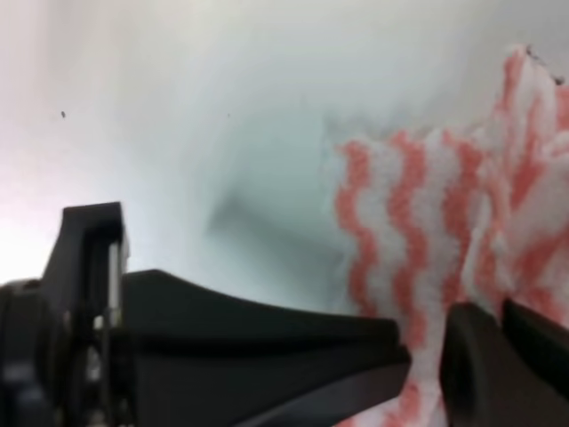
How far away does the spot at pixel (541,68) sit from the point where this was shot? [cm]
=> approx. 12.6cm
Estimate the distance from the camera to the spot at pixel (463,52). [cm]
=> approx. 13.9cm
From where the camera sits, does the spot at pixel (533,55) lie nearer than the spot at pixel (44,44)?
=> yep
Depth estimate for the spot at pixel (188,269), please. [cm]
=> approx. 20.1cm
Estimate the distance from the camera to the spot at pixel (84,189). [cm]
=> approx. 22.7cm
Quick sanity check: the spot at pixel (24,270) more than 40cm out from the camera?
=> nope
